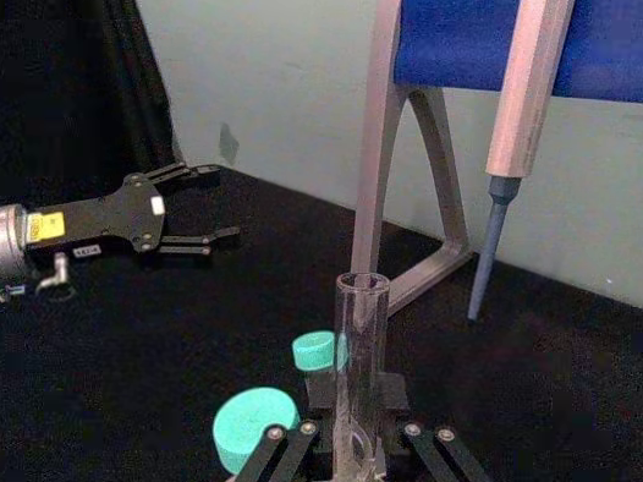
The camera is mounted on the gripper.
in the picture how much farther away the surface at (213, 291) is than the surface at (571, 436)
8.0 inches
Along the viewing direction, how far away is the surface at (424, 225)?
22.3 inches
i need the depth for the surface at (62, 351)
17.7 inches
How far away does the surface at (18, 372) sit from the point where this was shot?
16.9 inches
